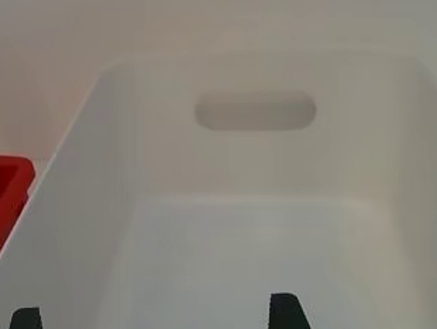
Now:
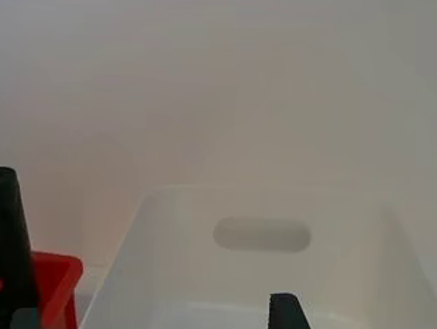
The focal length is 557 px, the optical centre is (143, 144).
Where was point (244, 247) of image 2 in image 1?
[234, 129]
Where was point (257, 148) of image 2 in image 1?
[245, 2]
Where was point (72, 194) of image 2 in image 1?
[26, 80]
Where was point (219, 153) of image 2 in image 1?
[197, 12]
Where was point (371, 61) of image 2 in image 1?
out of view
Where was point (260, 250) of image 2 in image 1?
[253, 131]
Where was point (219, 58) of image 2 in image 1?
out of view
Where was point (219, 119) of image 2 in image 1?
out of view
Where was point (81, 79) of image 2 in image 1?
out of view
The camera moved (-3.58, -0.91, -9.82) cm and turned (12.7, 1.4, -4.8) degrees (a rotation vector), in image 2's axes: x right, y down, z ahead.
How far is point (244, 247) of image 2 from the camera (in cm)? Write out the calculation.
In image 1: (234, 129)
Lens distortion: small
Without the rotation = (234, 129) rotated by (-12.7, -1.4, 4.8) degrees = (217, 261)
Shift in x = 217 - 244 = -27 px
Pixels from centre = 217 - 143 = 74 px
Depth = (focal length * move right - pixels from centre * move ahead) / shift = (557 * (-3.58) - 74 * (-9.82)) / (-27) = (-1994.06 - (-726.68)) / (-27) = -1267.38 / (-27) = 46.9 cm
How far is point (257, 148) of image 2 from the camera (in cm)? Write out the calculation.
In image 1: (245, 2)
Lens distortion: small
Without the rotation = (245, 2) rotated by (-12.7, -1.4, 4.8) degrees = (234, 137)
Shift in x = 234 - 257 = -23 px
Pixels from centre = 234 - 143 = 91 px
Depth = (focal length * move right - pixels from centre * move ahead) / shift = (557 * (-3.58) - 91 * (-9.82)) / (-23) = (-1994.06 - (-893.62)) / (-23) = -1100.44 / (-23) = 47.8 cm
